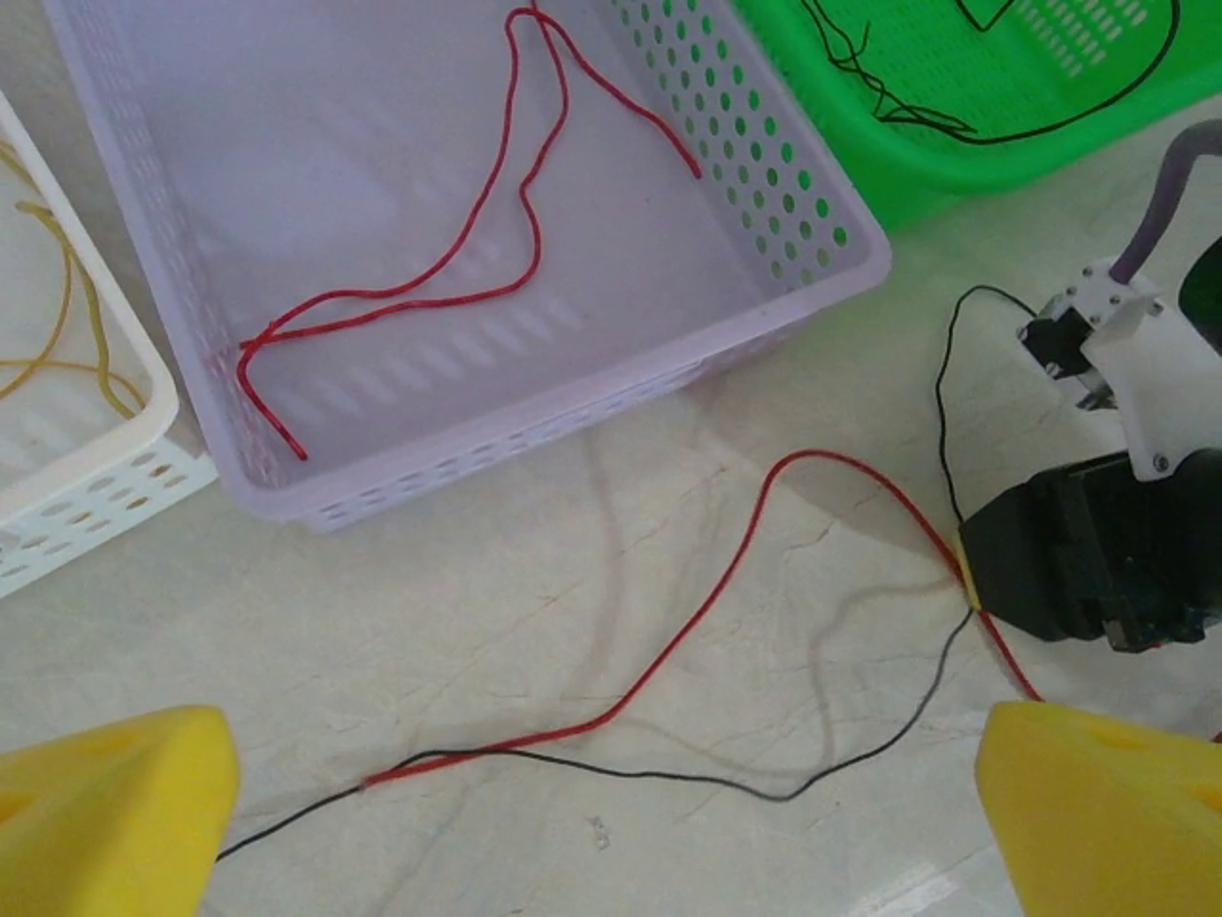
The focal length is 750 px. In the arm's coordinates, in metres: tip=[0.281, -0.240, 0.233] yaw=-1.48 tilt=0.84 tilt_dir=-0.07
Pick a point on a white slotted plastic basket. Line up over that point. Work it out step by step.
White slotted plastic basket: at (86, 472)
Spot straight below the gripper: (505, 750)
Error right in the image ≈ -0.130 m
Error up in the image ≈ 0.075 m
Image right, in the arm's axes = (cos(yaw), sin(yaw)) = (cos(-1.48), sin(-1.48)) = (0.091, -0.996)
Image up, in the arm's axes = (-sin(yaw), cos(yaw)) = (0.996, 0.091)
Move = error right × image right + error up × image up = -0.130 × (0.091, -0.996) + 0.075 × (0.996, 0.091) = (0.063, 0.136) m
New position = tip + move = (0.281, -0.240) + (0.063, 0.136) = (0.344, -0.104) m
Length of the move = √(0.063² + 0.136²) = 0.150 m
Lined up before the move (within 0.02 m)? 0.150 ≥ 0.02, so no
